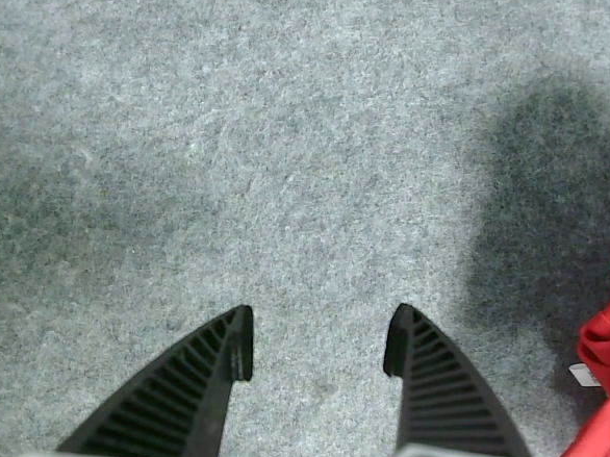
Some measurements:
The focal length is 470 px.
[request] Is the spot at pixel column 446, row 68 less than 100 millimetres from the camera?
[reply] nope
[request] If you measured from the camera, how much farther would the red shirt at pixel column 606, row 414 be than the spot at pixel column 173, row 426?
[reply] Approximately 87 millimetres.
[request] Any idea how far the spot at pixel column 471, row 119 is from the spot at pixel column 352, row 91?
[reply] Roughly 61 millimetres in a straight line.
[request] What's the camera depth reading for the spot at pixel column 70, row 85?
[reply] Approximately 234 millimetres.
[request] Say whether the spot at pixel column 471, row 119 is located less than 600 millimetres from the camera that shot this.
[reply] yep
